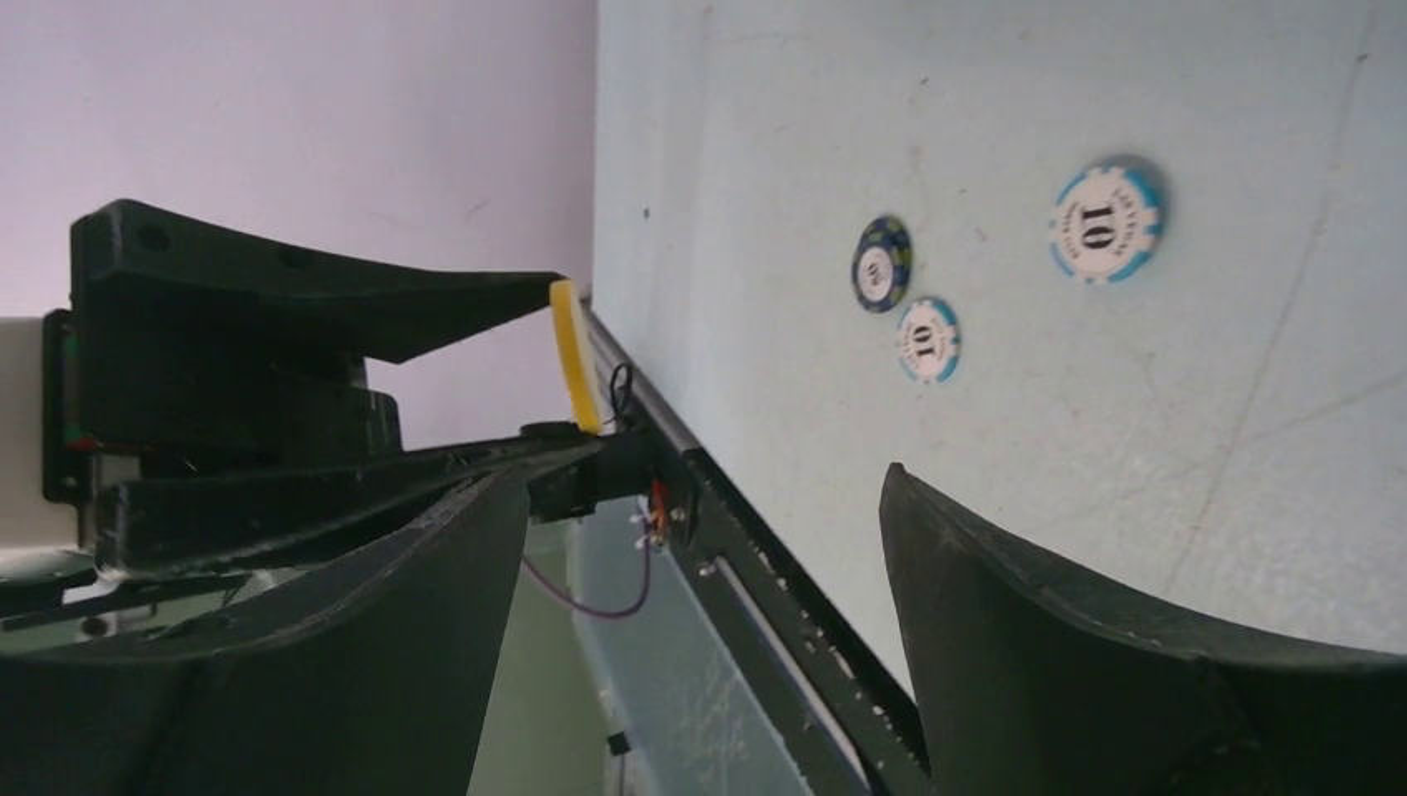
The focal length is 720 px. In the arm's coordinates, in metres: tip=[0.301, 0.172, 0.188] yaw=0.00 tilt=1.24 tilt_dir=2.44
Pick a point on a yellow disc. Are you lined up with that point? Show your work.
Yellow disc: at (569, 324)
Going straight down, the gripper lands at: (1224, 397)
Error right in the image ≈ -0.086 m
Error up in the image ≈ 0.022 m
Image right, in the arm's axes = (cos(yaw), sin(yaw)) = (cos(0.00), sin(0.00)) = (1.000, 0.000)
Image up, in the arm's axes = (-sin(yaw), cos(yaw)) = (0.000, 1.000)
Move = error right × image right + error up × image up = -0.086 × (1.000, 0.000) + 0.022 × (0.000, 1.000) = (-0.086, 0.022) m
New position = tip + move = (0.301, 0.172) + (-0.086, 0.022) = (0.215, 0.194) m
Length of the move = √((-0.086)² + 0.022²) = 0.089 m
Lined up (within 0.02 m)? 0.089 ≥ 0.02, so no
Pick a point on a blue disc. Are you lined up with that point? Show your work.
Blue disc: at (881, 266)
Going straight down, the gripper lands at: (1224, 397)
Error right in the image ≈ -0.163 m
Error up in the image ≈ 0.032 m
Image right, in the arm's axes = (cos(yaw), sin(yaw)) = (cos(0.00), sin(0.00)) = (1.000, 0.000)
Image up, in the arm's axes = (-sin(yaw), cos(yaw)) = (0.000, 1.000)
Move = error right × image right + error up × image up = -0.163 × (1.000, 0.000) + 0.032 × (0.000, 1.000) = (-0.163, 0.032) m
New position = tip + move = (0.301, 0.172) + (-0.163, 0.032) = (0.138, 0.204) m
Length of the move = √((-0.163)² + 0.032²) = 0.166 m
Lined up (within 0.02 m)? 0.166 ≥ 0.02, so no
